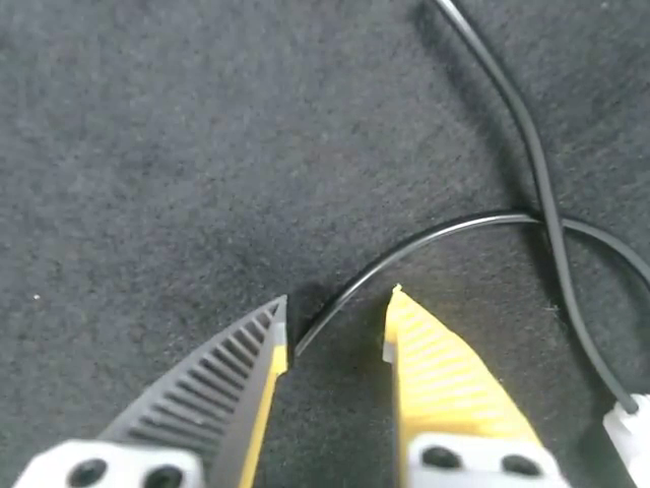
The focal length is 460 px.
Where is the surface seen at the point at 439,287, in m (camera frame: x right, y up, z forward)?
(0.035, -0.013, 0.128)

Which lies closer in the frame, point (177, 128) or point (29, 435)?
point (177, 128)

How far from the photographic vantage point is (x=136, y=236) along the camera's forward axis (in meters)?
0.12

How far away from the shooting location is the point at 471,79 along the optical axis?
0.11m

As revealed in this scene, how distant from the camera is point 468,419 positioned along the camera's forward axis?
0.273 feet

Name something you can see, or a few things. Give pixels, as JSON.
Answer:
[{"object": "thin black cable", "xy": [402, 248]}]

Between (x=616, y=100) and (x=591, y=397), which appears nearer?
(x=616, y=100)

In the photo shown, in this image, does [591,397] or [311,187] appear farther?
[591,397]

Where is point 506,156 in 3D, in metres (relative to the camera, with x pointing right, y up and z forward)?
(0.048, 0.021, 0.116)

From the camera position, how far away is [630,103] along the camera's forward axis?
0.366 feet

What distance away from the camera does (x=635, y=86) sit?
0.361ft

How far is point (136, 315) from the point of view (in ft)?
0.43

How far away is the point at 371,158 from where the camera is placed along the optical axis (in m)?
0.12

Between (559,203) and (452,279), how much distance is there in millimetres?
33

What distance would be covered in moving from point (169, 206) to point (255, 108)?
0.03 metres

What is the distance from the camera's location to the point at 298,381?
139mm

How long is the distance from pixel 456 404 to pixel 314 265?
0.05 m

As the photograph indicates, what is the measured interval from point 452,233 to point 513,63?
42mm
